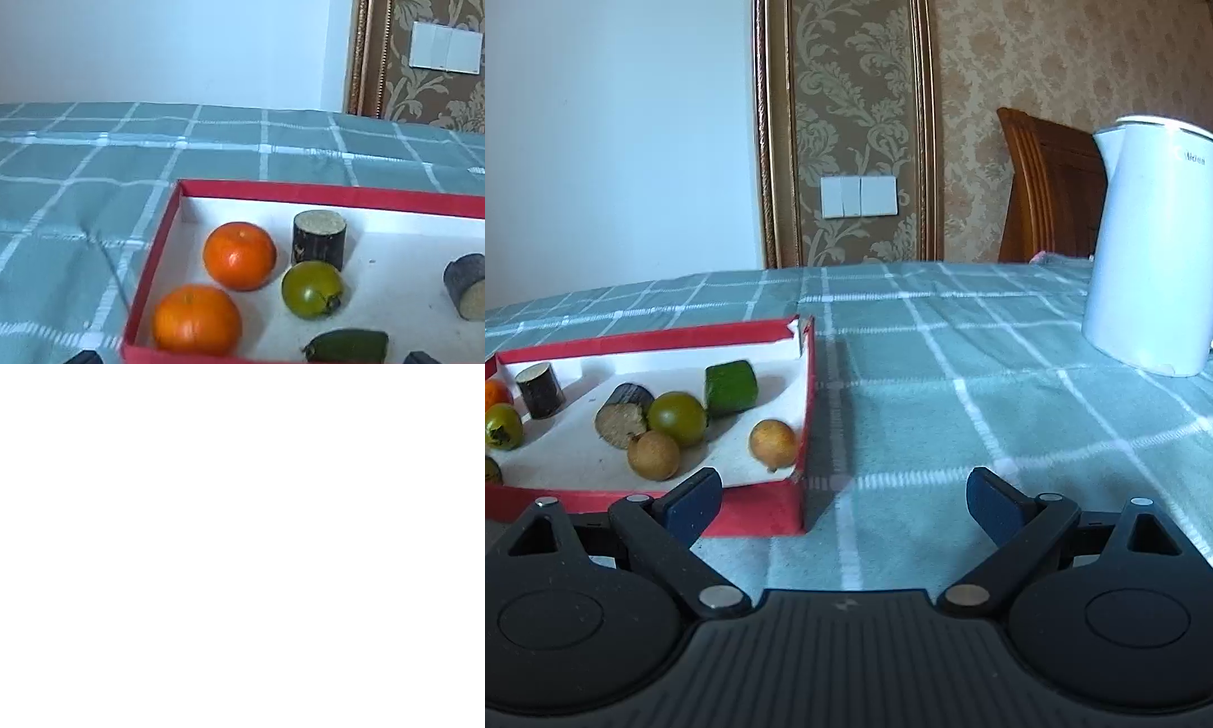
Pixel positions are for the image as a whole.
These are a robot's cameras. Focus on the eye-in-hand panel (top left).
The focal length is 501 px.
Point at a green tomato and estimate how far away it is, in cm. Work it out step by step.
Position in the image: (312, 289)
Opposite edges: (281, 290), (344, 290)
Apparent span = 344 - 281 = 63 px
Real span ≈ 3.5 cm
Distance = focal length × real span / apparent span = 501 × 3.5 / 63 = 27.8 cm
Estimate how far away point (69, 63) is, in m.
0.813
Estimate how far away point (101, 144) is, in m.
0.521
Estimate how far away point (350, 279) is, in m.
0.320
